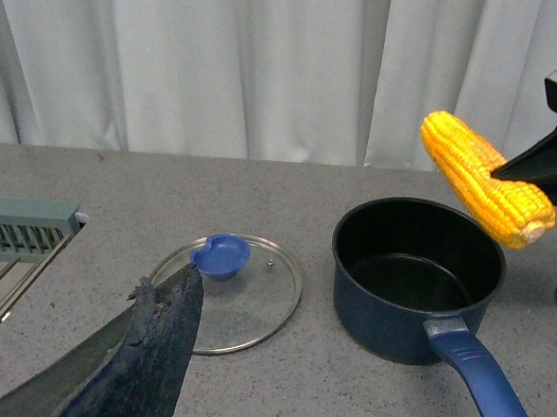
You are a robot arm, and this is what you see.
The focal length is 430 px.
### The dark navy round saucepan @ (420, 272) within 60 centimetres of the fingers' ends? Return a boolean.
True

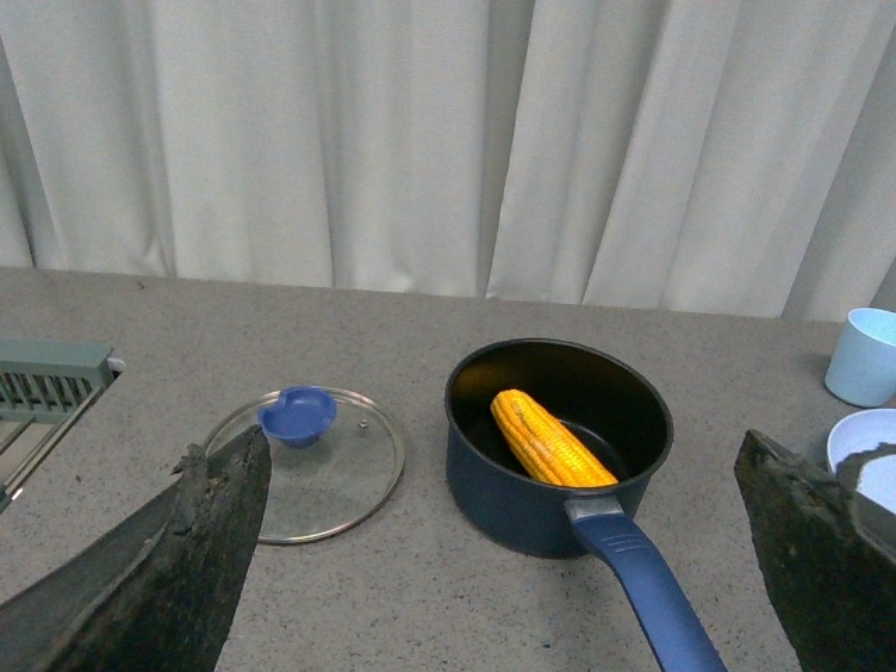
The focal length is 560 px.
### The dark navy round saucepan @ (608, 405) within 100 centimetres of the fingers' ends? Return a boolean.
True

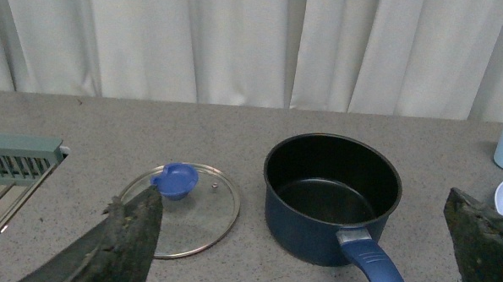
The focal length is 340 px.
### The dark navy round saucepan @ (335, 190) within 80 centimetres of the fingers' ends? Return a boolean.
True

